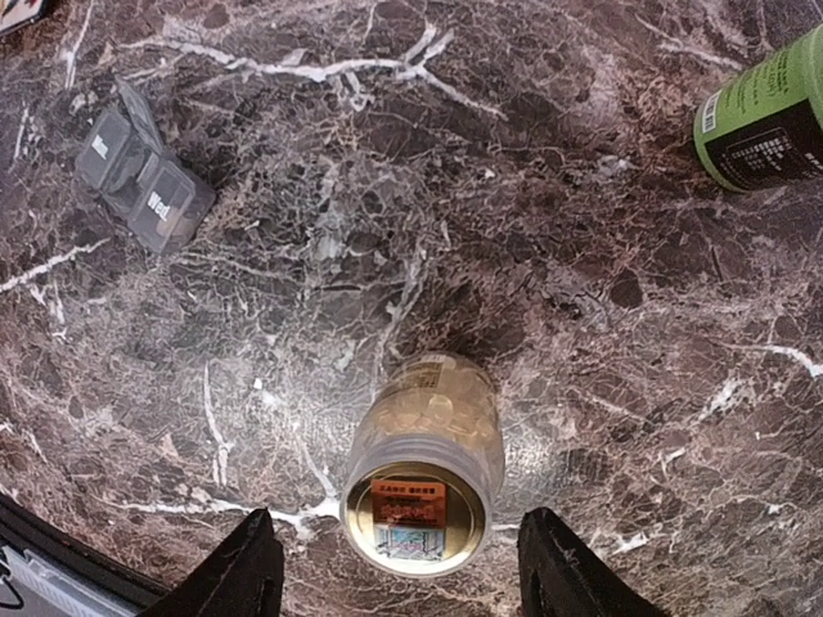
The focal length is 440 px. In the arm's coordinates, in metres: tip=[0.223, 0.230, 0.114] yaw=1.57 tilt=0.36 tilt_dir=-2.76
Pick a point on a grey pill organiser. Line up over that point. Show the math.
Grey pill organiser: pixel (161, 199)
Going straight down, the gripper lands at: (405, 513)
Offset right in the picture ≈ -0.123 m
Offset up in the picture ≈ 0.093 m
Picture right, in the arm's axes = (cos(yaw), sin(yaw)) = (cos(1.57), sin(1.57)) = (0.001, 1.000)
Picture up, in the arm's axes = (-sin(yaw), cos(yaw)) = (-1.000, 0.001)
Move = offset right × picture right + offset up × picture up = -0.123 × (0.001, 1.000) + 0.093 × (-1.000, 0.001) = (-0.093, -0.123) m
New position = tip + move = (0.223, 0.230) + (-0.093, -0.123) = (0.130, 0.107) m
Length of the move = √((-0.093)² + (-0.123)²) = 0.154 m
Lined up to begin with (within 0.02 m)? 0.154 ≥ 0.02, so no
